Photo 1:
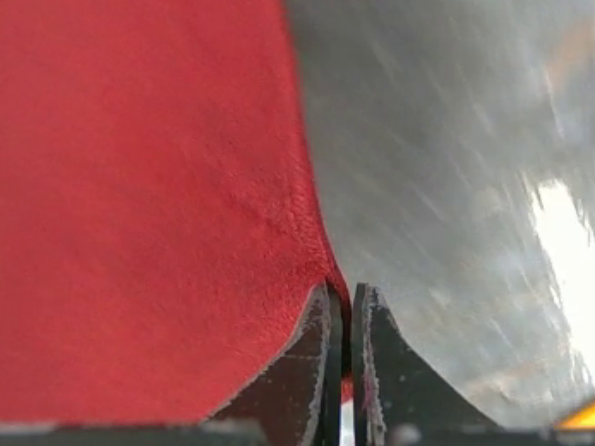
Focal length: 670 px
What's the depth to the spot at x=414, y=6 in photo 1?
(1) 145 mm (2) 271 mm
(2) 271 mm
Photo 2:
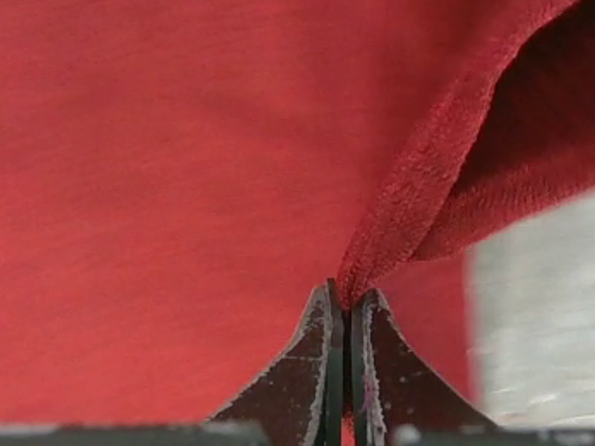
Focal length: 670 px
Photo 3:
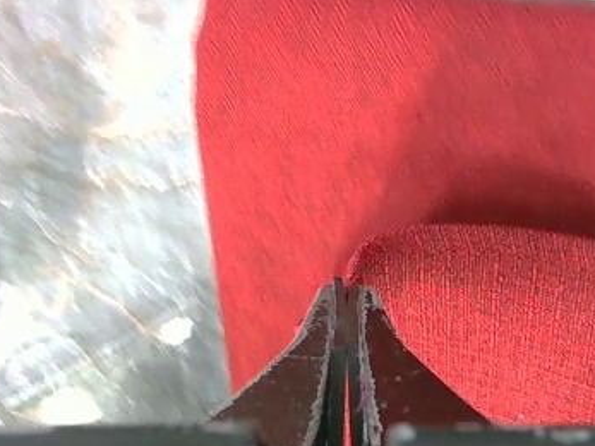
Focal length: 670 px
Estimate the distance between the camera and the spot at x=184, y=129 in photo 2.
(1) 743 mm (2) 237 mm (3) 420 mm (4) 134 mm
(2) 237 mm
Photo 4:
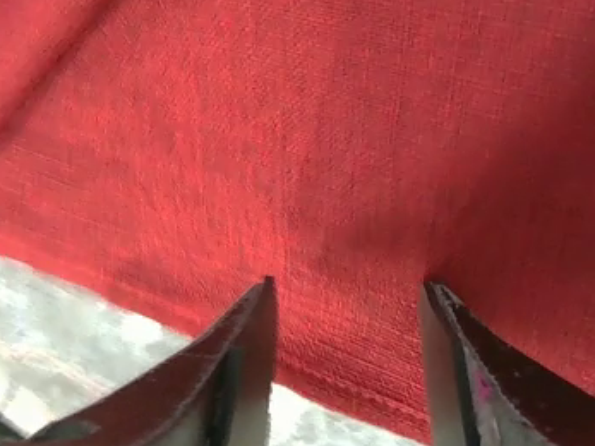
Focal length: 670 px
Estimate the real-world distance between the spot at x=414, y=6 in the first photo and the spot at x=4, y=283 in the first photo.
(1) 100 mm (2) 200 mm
(2) 200 mm
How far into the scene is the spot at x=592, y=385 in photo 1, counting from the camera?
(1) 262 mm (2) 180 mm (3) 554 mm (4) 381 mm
(1) 262 mm
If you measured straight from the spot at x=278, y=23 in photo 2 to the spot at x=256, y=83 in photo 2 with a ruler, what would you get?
22 mm
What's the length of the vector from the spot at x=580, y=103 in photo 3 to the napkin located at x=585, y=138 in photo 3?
7 mm
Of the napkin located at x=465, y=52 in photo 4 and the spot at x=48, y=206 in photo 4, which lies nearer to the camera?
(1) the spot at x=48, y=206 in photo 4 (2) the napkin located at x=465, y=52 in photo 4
(2) the napkin located at x=465, y=52 in photo 4
